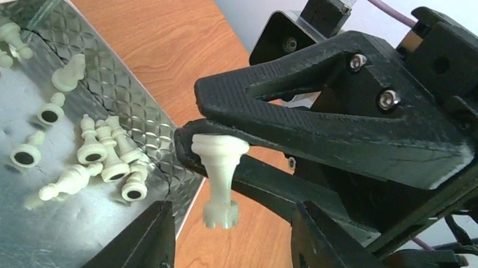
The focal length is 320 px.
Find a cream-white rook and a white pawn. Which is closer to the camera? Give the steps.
Cream-white rook: at (220, 153), depth ≈ 9.3 cm
White pawn: at (7, 32), depth ≈ 20.8 cm
Comparison: 9.3 < 20.8
Closer to the camera: cream-white rook
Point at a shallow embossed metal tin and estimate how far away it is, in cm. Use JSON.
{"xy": [28, 242], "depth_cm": 17.8}
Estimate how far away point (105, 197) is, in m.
0.227
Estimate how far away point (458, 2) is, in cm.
48.4
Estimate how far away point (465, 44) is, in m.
0.105
